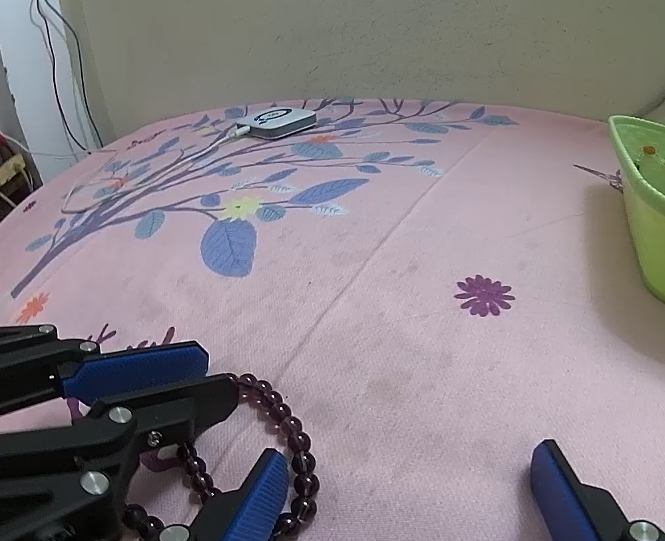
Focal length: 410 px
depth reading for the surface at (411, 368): 143 mm
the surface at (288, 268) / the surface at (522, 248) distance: 119 mm
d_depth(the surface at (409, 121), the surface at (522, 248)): 211 mm
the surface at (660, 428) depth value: 99 mm
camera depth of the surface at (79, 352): 128 mm
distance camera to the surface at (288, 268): 208 mm
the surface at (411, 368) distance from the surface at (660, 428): 96 mm
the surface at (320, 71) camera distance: 478 mm
